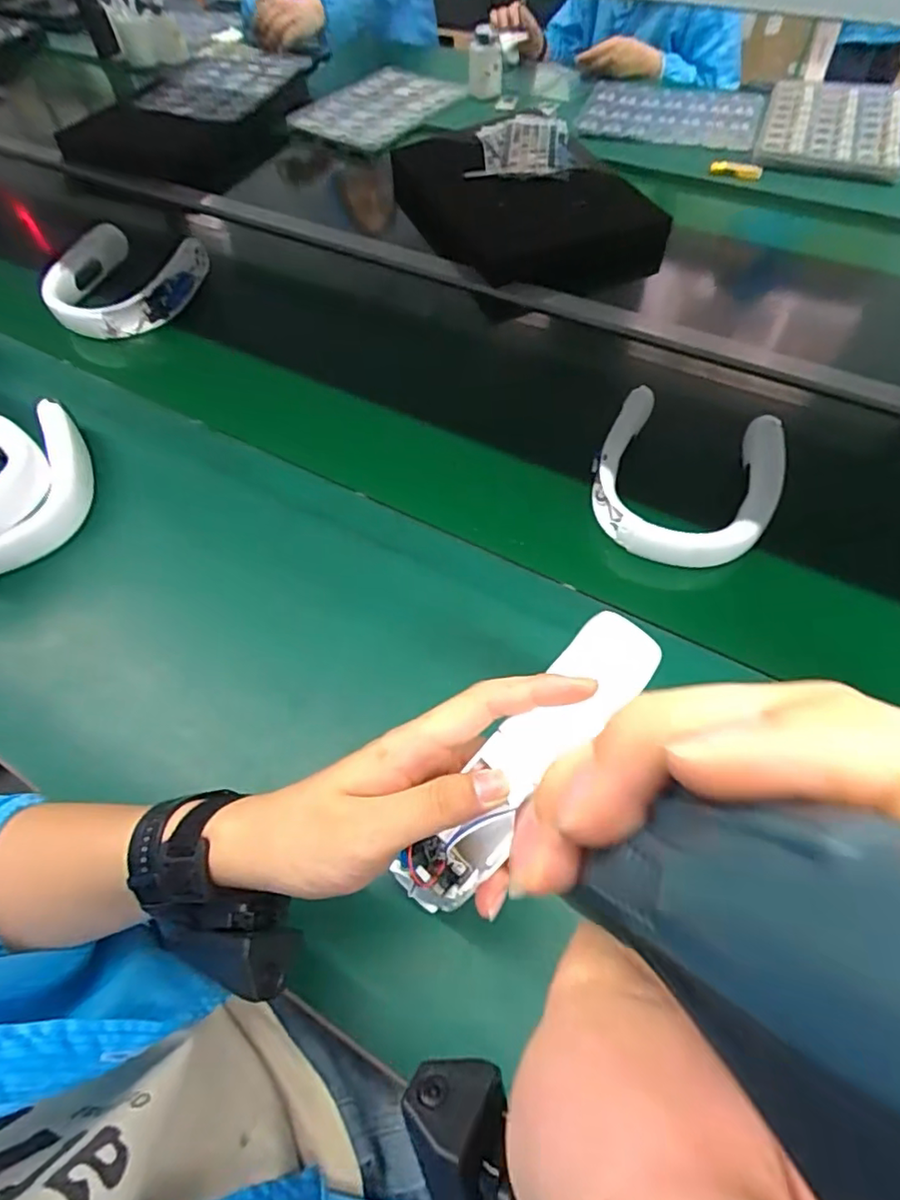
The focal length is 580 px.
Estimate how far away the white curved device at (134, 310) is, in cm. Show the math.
Edge pixels: (41, 279), (205, 279)
Real size ~ 22.9 cm
Apparent size = 205 - 41 = 164 px
Distance = focal length * real size / apparent size = 580 * 22.9 / 164 = 81.0 cm
